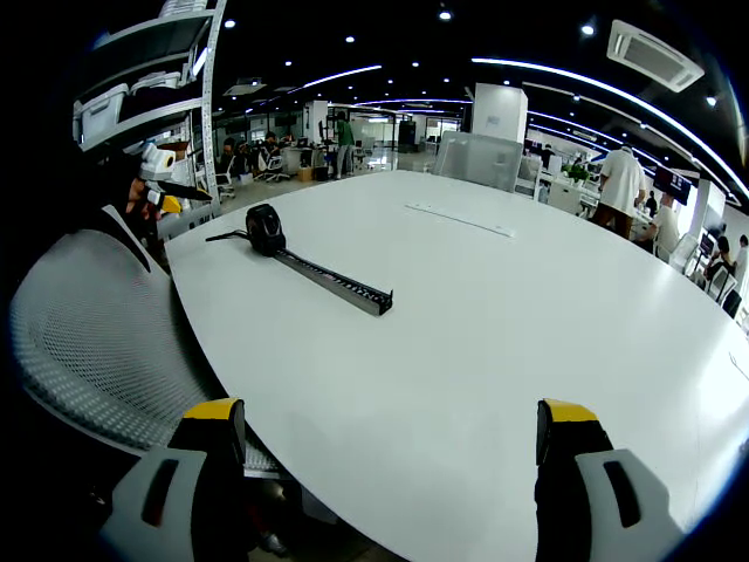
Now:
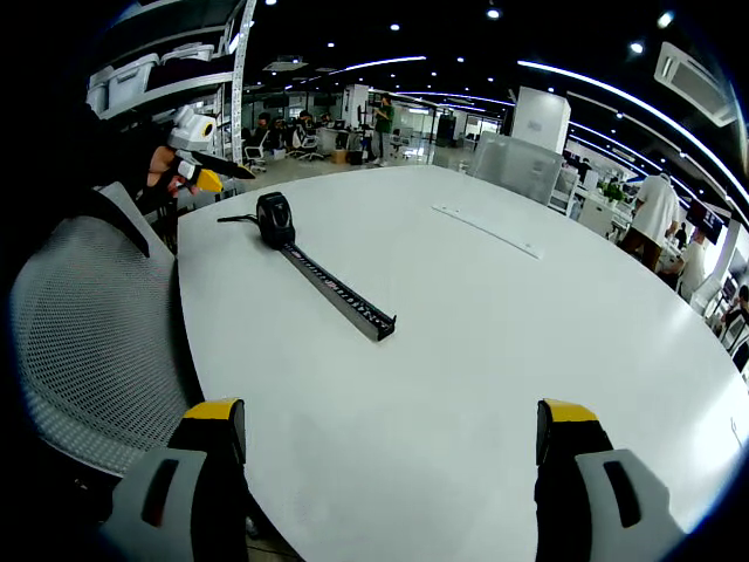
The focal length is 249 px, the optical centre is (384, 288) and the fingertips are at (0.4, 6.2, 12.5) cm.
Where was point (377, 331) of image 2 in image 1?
[378, 306]
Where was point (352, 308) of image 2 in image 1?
[351, 292]
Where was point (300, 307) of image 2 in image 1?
[302, 299]
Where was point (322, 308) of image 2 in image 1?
[321, 297]
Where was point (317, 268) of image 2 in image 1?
[312, 266]
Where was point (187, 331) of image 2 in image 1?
[196, 336]
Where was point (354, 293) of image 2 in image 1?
[350, 280]
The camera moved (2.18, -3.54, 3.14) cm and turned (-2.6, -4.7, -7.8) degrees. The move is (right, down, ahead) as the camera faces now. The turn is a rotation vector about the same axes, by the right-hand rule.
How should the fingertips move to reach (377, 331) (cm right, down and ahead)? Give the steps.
In image 1: (378, 306)
Lens distortion: small
With the camera's turn undone = (378, 306) rotated by (2.6, 4.7, 7.8) degrees = (397, 295)
Parallax in y = 295 − 331 = -36 px
Pixels from centre = 295 − 288 = 7 px
Depth = (focal length × move down − pixels from centre × move ahead) / parallax = (249 × (-3.54) − 7 × 3.14) / (-36) = (-881.46 − 21.98) / (-36) = -903.44 / (-36) = 25.1 cm
Right of the camera = (x − centre x) × depth / focal length = (377 − 384) × 25.1 / 249 = -0.7 cm
Down from the camera = (y − centre y) × depth / focal length = (331 − 288) × 25.1 / 249 = 4.3 cm
From the fingertips = (right, down, depth) − fingertips = (-0.7, 4.3, 25.1) − (0.4, 6.2, 12.5) = (-1.1, -1.9, 12.6) cm
Would closing now pinch that exact spot? no
